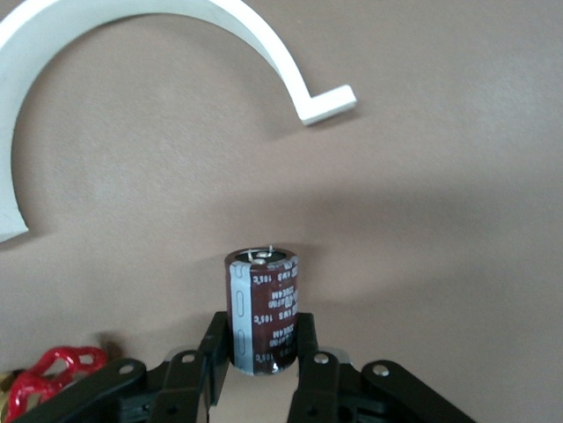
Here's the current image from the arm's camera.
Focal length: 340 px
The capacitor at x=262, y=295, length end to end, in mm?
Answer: 50 mm.
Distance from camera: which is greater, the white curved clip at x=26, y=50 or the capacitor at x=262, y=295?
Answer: The white curved clip.
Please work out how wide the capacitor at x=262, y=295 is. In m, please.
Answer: 0.028 m.
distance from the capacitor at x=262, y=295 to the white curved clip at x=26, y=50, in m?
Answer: 0.153 m.
